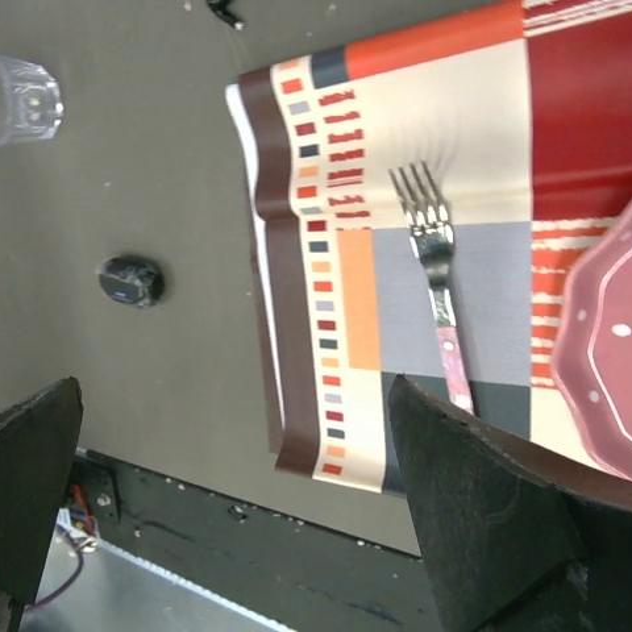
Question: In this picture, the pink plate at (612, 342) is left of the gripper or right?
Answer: Right

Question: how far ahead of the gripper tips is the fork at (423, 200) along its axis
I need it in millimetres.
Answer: 168 mm

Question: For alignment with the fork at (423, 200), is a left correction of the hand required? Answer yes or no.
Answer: No

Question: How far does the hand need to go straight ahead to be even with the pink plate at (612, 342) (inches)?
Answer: 3.1 in

